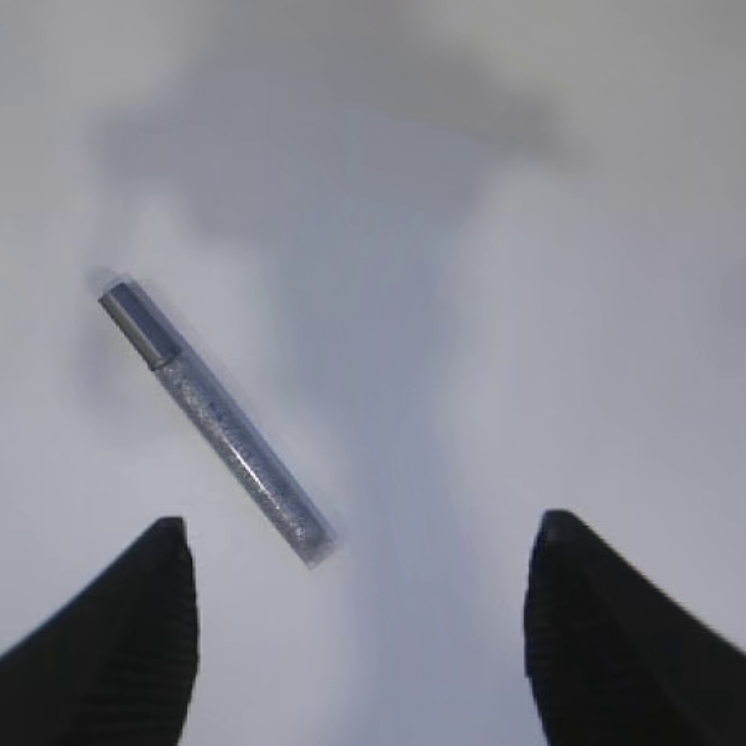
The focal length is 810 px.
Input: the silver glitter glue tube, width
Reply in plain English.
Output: Side to side, the width of the silver glitter glue tube is about 1.7 cm.
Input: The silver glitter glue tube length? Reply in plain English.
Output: The physical length of the silver glitter glue tube comes to roughly 12.9 cm.
